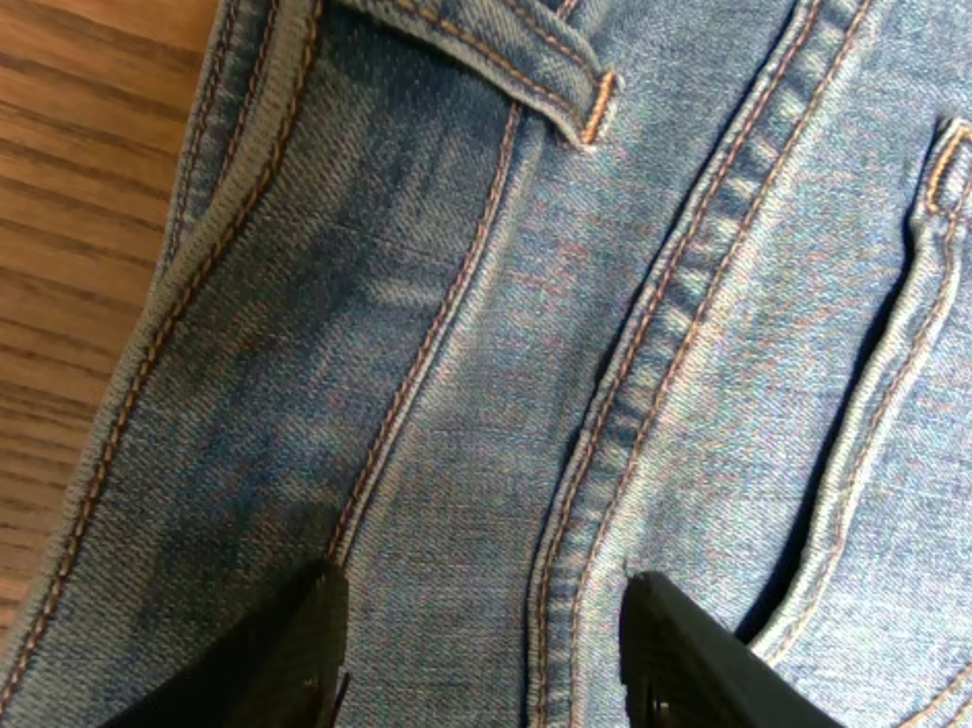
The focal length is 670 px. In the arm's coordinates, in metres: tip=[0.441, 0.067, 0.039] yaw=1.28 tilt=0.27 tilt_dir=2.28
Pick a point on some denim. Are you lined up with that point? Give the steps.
Denim: at (649, 283)
Going straight down, the gripper lands at: (458, 488)
Offset right in the image ≈ 0.037 m
Offset up in the image ≈ 0.039 m
Image right, in the arm's axes = (cos(yaw), sin(yaw)) = (cos(1.28), sin(1.28)) = (0.287, 0.958)
Image up, in the arm's axes = (-sin(yaw), cos(yaw)) = (-0.958, 0.287)
Move = offset right × image right + offset up × image up = 0.037 × (0.287, 0.958) + 0.039 × (-0.958, 0.287) = (-0.027, 0.047) m
Target = tip + move = (0.441, 0.067) + (-0.027, 0.047) = (0.414, 0.114) m
Length of the move = √((-0.027)² + 0.047²) = 0.054 m
Lined up (within 0.02 m)? 0.054 ≥ 0.02, so no
